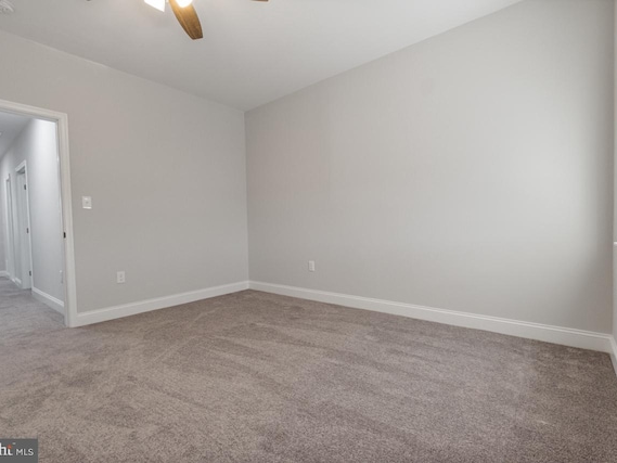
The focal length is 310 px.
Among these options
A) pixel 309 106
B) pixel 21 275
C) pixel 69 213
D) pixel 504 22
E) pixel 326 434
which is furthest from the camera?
pixel 21 275

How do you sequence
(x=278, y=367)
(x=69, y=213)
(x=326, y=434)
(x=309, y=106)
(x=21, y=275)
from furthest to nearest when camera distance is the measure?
1. (x=21, y=275)
2. (x=309, y=106)
3. (x=69, y=213)
4. (x=278, y=367)
5. (x=326, y=434)

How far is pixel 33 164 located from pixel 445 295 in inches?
222

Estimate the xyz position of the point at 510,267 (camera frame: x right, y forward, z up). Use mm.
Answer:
(1648, 2544, -291)

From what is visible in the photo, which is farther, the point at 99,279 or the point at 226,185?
the point at 226,185

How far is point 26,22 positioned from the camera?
8.24ft

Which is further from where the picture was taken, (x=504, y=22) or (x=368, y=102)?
(x=368, y=102)

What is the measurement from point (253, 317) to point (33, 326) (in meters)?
2.14

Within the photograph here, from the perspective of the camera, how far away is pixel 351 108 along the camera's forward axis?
3446 mm

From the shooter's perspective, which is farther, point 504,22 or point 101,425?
point 504,22

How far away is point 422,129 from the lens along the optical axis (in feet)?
9.70

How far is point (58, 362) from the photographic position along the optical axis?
2.23 meters

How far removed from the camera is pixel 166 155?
12.4ft

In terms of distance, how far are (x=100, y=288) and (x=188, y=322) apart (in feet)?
3.31

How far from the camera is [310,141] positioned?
12.6 ft

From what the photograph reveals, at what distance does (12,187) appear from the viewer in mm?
5576

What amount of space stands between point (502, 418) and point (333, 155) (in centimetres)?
285

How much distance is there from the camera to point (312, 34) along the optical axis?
109 inches

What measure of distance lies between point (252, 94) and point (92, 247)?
2552 mm

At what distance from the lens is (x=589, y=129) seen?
7.21 feet

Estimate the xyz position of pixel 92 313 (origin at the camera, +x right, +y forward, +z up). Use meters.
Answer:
(-2.16, 3.15, -0.82)

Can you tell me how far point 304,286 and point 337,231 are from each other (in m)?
0.88

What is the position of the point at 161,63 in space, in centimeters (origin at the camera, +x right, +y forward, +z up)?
(-151, 321, 173)
